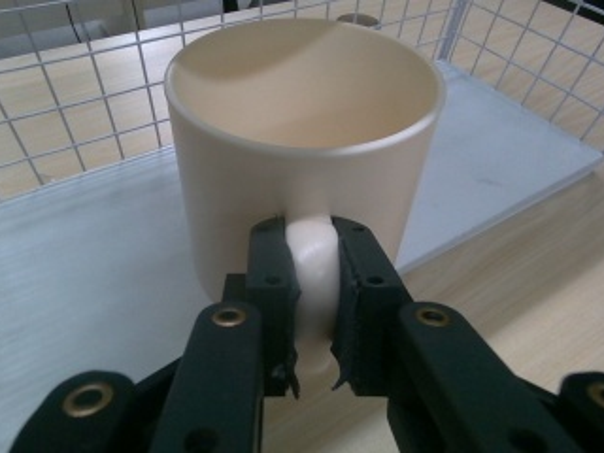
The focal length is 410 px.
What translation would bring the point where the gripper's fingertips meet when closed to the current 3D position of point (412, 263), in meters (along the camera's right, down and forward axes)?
(0.059, 0.012, 0.111)

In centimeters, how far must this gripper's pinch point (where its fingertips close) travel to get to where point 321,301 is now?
2.7

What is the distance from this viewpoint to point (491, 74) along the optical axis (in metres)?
0.400

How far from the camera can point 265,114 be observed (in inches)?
7.57

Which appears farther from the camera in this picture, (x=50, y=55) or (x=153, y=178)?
(x=50, y=55)

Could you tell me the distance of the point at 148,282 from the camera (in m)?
0.197

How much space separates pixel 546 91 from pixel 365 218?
0.358m

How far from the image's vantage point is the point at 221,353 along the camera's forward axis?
6.2 cm

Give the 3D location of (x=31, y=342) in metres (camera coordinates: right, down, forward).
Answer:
(-0.120, 0.051, 0.171)

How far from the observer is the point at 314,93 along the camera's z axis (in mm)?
190

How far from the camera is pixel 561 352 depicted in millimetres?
215

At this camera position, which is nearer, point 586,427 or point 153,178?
point 586,427

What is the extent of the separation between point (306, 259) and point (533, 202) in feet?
0.797

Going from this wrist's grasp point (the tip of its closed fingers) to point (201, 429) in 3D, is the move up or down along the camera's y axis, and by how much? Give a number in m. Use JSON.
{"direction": "down", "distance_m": 0.017}

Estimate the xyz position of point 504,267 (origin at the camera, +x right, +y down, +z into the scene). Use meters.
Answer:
(0.117, 0.024, 0.247)

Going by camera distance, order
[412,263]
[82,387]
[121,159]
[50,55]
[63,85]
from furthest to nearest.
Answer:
[50,55] → [63,85] → [121,159] → [412,263] → [82,387]

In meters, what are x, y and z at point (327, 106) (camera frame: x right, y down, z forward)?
(0.011, -0.056, 0.192)

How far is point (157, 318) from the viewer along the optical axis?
0.186 metres

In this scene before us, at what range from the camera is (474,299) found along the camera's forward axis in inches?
9.07

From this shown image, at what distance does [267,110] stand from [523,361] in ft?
0.572

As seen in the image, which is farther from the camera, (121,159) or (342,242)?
(121,159)

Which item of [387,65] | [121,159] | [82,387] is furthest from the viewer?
[121,159]

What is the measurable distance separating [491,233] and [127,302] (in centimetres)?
21.7

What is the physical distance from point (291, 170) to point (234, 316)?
0.038 m

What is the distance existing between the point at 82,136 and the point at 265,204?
24.3 cm

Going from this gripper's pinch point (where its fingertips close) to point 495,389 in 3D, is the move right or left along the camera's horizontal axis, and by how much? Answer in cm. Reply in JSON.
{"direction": "right", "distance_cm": 2.6}

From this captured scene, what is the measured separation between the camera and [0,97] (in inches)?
12.33
